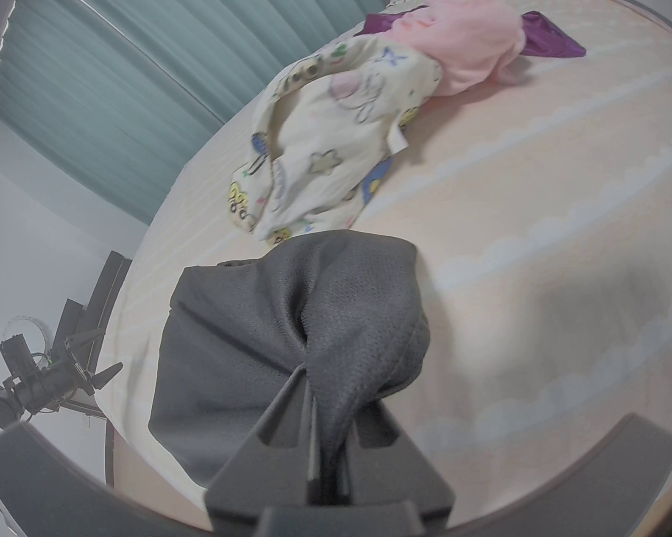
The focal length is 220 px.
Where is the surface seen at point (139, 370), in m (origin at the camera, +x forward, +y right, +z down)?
(0.288, -0.347, 0.192)

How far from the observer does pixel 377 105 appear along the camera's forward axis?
0.121 m

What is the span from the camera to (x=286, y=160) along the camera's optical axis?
14.1cm

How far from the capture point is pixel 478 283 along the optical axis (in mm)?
106

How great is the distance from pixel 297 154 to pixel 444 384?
159 millimetres

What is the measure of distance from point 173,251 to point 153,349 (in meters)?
0.229

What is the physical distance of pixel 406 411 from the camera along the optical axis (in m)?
0.097

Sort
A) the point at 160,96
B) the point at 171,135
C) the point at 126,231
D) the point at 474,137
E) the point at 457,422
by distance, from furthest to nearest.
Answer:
the point at 126,231 → the point at 171,135 → the point at 160,96 → the point at 474,137 → the point at 457,422

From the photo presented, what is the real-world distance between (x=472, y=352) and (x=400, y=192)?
118mm

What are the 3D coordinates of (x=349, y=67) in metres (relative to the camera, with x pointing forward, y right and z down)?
(0.113, 0.012, -0.135)

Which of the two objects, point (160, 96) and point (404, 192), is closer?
point (404, 192)

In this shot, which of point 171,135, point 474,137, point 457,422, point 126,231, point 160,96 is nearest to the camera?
point 457,422

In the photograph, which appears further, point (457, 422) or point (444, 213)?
point (444, 213)

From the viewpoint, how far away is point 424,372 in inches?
4.03

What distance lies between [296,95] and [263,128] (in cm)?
3.3

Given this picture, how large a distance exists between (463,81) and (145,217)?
284.3 centimetres

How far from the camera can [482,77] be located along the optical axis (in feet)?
0.406

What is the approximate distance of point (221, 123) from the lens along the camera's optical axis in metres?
1.258

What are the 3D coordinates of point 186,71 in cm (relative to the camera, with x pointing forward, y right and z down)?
(88.7, -94.6, -124.7)

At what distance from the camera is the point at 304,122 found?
0.414ft

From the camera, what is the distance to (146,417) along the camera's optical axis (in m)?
0.216

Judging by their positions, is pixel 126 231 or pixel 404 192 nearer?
pixel 404 192
